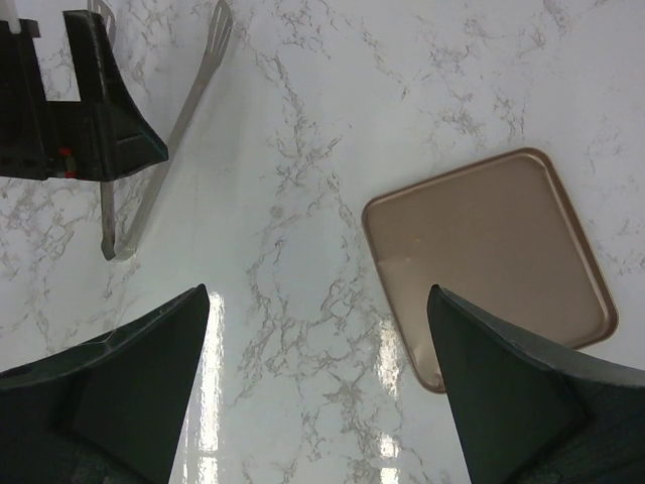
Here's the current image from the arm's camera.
**Question:** the depth at point column 197, row 264?
**Answer:** 377 mm

**Question:** depth of point column 632, row 269
**Answer:** 356 mm

**Question:** depth of point column 457, row 144
**Answer:** 381 mm

**Question:** What is the Euclidean distance between point column 527, row 258 and point column 579, row 303?
**Answer:** 60 mm

**Question:** Find the difference in distance from the camera, point column 294, row 46 versus point column 579, row 303.
**Answer:** 53 mm

**Question:** Find the real distance, not the image one, between point column 457, row 144 and point column 441, row 186.
**Answer:** 46 mm

